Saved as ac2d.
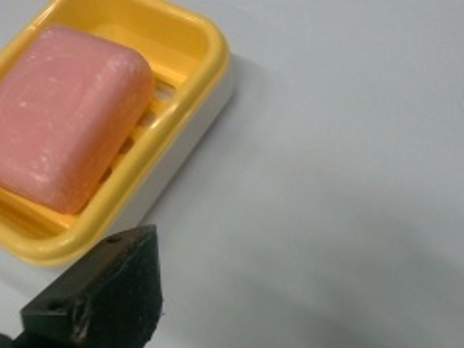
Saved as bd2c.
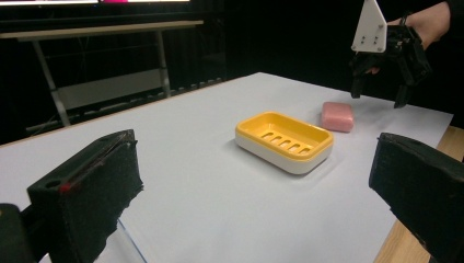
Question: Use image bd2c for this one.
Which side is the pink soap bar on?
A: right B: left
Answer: A

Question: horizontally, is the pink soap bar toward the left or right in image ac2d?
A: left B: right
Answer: A

